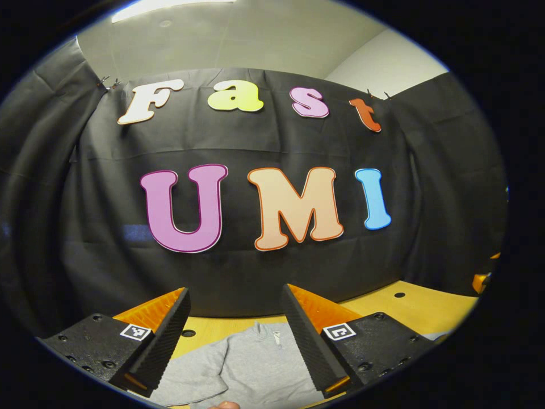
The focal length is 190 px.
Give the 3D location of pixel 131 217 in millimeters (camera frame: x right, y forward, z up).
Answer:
(-485, 494, -53)

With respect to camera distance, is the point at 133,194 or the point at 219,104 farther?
the point at 219,104

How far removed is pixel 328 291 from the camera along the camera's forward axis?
60.7 cm

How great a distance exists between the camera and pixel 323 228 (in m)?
0.65

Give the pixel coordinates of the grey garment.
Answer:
[249,363]

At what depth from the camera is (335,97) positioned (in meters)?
0.84

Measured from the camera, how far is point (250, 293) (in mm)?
575

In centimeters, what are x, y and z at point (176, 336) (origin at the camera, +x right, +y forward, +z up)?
(-5.5, 7.3, -9.6)

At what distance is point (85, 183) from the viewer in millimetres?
413

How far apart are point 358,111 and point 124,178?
1236 millimetres

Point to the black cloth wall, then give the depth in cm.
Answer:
[238,272], 57.6 cm

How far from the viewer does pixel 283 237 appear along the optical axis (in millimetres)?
619

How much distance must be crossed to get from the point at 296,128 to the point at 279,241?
0.53 m

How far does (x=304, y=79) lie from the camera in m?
0.80

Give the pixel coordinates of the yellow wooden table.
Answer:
(408,309)

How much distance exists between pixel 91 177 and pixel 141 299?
58.4 centimetres

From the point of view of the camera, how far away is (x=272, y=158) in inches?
26.16

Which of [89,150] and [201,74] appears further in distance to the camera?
[201,74]

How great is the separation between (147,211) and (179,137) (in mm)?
335
